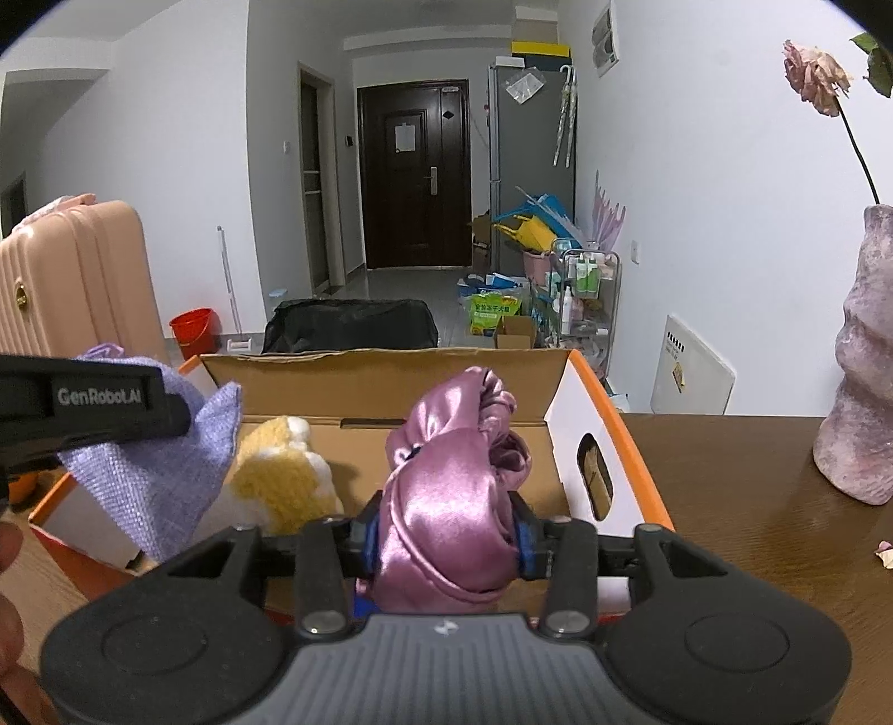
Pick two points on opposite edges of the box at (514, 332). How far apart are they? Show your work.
Physical size ≈ 19.6 cm
Endpoints: (495, 332), (536, 332)
Apparent size = 536 - 495 = 41 px
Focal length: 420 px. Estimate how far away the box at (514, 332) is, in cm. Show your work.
Distance = focal length * physical size / apparent size = 420 * 19.6 / 41 = 200.8 cm
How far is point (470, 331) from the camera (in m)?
2.64
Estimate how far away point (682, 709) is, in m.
0.03
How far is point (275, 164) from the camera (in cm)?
232.8
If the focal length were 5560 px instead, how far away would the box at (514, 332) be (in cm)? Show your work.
Distance = focal length * physical size / apparent size = 5560 * 19.6 / 41 = 2658.0 cm
